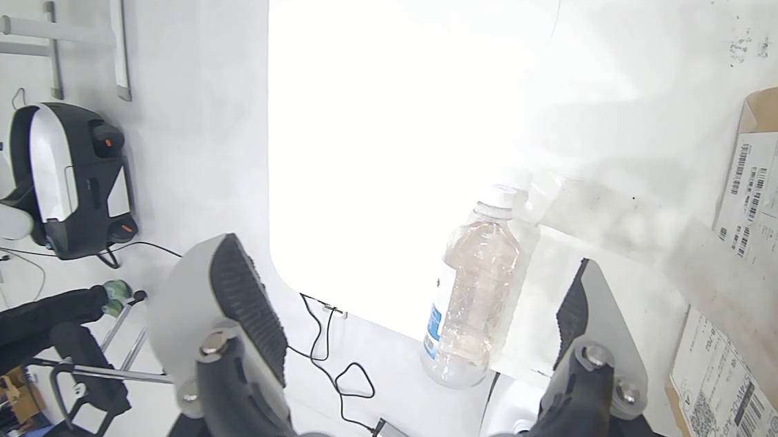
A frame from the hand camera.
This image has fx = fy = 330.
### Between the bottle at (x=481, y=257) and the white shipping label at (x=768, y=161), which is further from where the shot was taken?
The bottle.

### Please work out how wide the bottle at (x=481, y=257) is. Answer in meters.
0.066 metres.

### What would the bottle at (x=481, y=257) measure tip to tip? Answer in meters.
0.183 metres.

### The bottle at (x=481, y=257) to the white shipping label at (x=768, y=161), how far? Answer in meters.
0.185 metres.

